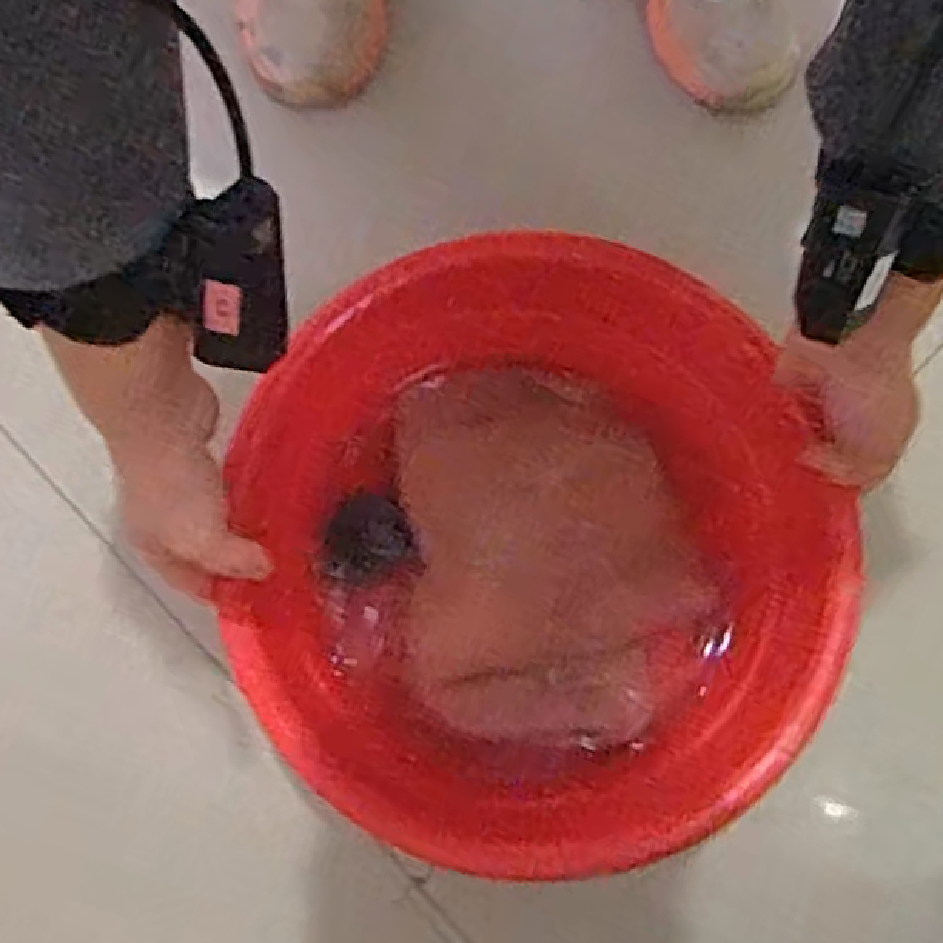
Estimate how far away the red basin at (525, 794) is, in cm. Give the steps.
Endpoints: (216, 594), (862, 594)
True size ~ 38.6 cm
Apparent size = 862 - 216 = 646 px
Focal length ~ 1000 px
Depth = focal length * true size / apparent size = 1000 * 38.6 / 646 = 59.8 cm
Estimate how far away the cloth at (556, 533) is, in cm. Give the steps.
Endpoints: (552, 373), (552, 746)
True size ~ 23.8 cm
Apparent size = 746 - 373 = 373 px
Depth = focal length * true size / apparent size = 1000 * 23.8 / 373 = 63.8 cm
